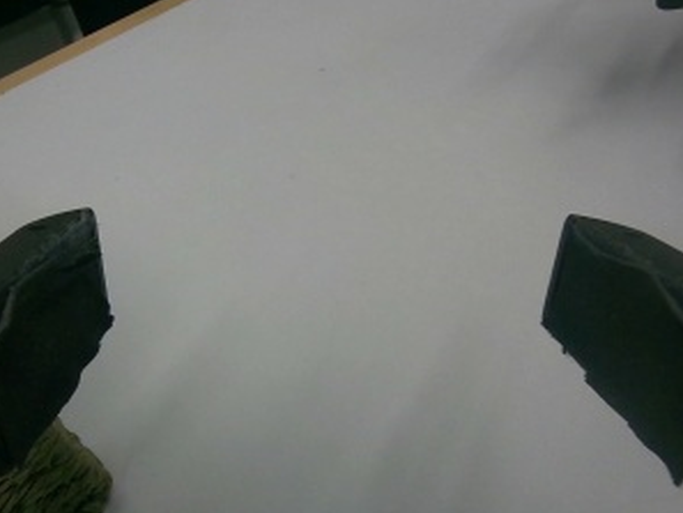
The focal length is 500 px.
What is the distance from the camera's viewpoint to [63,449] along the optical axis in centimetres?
11.9

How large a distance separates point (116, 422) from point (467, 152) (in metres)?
0.198

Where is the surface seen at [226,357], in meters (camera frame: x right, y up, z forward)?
(-0.041, -0.036, 0.174)

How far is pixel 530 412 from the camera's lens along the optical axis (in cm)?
15.3

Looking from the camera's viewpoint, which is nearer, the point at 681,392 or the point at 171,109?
the point at 681,392

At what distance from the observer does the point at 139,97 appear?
340 mm

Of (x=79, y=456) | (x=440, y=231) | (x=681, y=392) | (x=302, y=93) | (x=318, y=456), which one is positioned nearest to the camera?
(x=681, y=392)

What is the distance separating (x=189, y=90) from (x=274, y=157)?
11.8cm

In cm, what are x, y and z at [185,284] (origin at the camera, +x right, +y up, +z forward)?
(-6.5, -1.1, 20.2)

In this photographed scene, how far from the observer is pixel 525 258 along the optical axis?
7.85 inches

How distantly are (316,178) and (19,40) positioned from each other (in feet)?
5.478

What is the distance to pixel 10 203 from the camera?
0.847ft

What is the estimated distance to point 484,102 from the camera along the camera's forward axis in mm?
290

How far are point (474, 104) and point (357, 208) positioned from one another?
0.109m

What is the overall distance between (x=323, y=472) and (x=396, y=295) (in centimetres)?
7.2

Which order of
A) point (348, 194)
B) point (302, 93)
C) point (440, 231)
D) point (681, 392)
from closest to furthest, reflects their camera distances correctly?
point (681, 392) → point (440, 231) → point (348, 194) → point (302, 93)

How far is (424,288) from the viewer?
192 millimetres

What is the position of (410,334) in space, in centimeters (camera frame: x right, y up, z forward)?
(2.3, -2.7, 17.7)

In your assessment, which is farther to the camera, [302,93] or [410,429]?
[302,93]

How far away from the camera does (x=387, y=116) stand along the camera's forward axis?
0.287m

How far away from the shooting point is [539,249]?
0.202 meters

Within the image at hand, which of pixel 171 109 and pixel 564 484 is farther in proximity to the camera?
pixel 171 109

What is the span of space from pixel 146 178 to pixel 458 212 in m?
0.164
